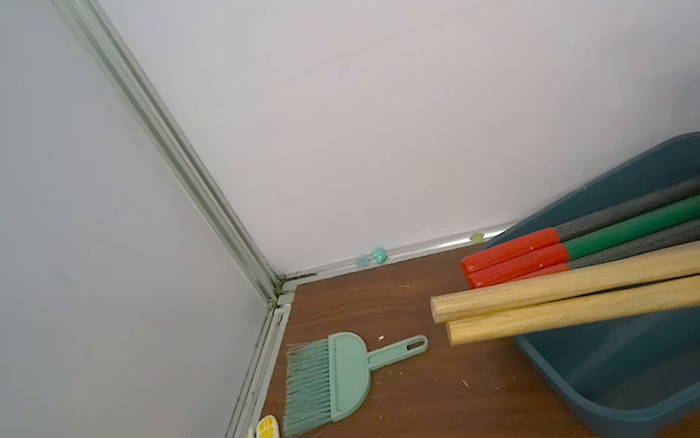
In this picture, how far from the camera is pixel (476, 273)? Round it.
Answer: approximately 43 centimetres
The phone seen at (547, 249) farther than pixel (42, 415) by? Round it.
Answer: not in this picture
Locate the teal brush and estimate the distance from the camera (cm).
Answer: (336, 377), 51 centimetres
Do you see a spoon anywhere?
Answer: nope
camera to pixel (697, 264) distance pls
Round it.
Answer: approximately 37 centimetres
